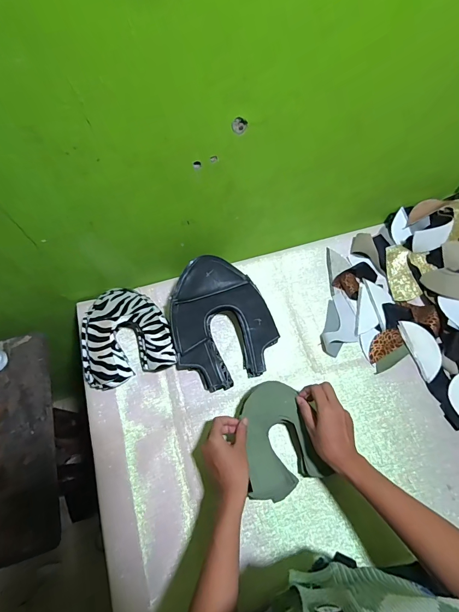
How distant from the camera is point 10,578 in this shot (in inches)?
51.23

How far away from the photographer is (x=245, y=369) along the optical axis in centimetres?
64.8

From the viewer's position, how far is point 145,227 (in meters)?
0.57

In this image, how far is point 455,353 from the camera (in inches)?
25.09

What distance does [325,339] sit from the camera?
25.59 inches

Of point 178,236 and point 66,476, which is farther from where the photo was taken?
point 66,476

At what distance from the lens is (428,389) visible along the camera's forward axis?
0.62 meters

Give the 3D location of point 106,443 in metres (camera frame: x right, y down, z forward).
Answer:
(-0.224, 0.250, 0.604)

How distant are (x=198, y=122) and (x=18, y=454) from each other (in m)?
0.64

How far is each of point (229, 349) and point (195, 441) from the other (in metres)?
0.18

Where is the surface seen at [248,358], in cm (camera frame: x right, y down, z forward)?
(3.7, 10.1, 63.4)

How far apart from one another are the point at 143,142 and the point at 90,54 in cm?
10.9

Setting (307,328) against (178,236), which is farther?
(307,328)

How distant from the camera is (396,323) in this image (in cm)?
65.5

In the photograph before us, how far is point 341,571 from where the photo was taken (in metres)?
0.36

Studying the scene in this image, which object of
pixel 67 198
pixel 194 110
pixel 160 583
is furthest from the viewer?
pixel 160 583

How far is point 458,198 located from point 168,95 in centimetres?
66.4

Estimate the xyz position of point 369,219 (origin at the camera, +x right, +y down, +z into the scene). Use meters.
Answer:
(0.311, -0.193, 0.740)

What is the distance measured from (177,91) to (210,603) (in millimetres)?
579

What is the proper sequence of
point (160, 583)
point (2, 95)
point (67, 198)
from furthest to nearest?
point (160, 583)
point (67, 198)
point (2, 95)

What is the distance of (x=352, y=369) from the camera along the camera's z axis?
639mm

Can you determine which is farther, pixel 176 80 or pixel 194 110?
pixel 194 110

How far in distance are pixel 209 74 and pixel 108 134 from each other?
0.442 ft
